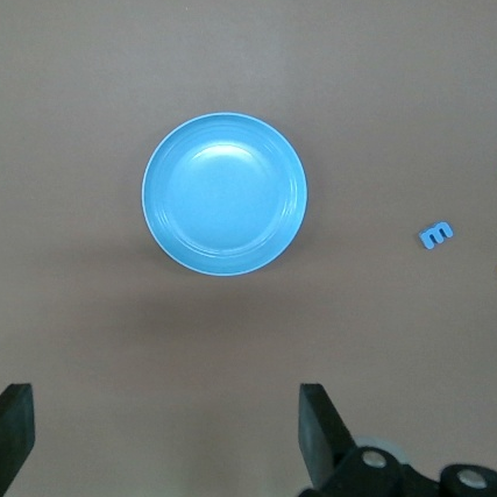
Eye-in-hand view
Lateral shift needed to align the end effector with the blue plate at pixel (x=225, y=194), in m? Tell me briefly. Should be 0.046 metres to the right.
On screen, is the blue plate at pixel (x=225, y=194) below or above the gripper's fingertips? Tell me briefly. The blue plate at pixel (x=225, y=194) appears above the gripper's fingertips in the image.
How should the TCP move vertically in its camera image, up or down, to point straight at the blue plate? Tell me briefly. Up, in the camera frame.
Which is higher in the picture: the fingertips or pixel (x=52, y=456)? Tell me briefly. The fingertips are higher in the picture.
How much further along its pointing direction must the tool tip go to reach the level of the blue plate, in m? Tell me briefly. Approximately 0.401 metres.
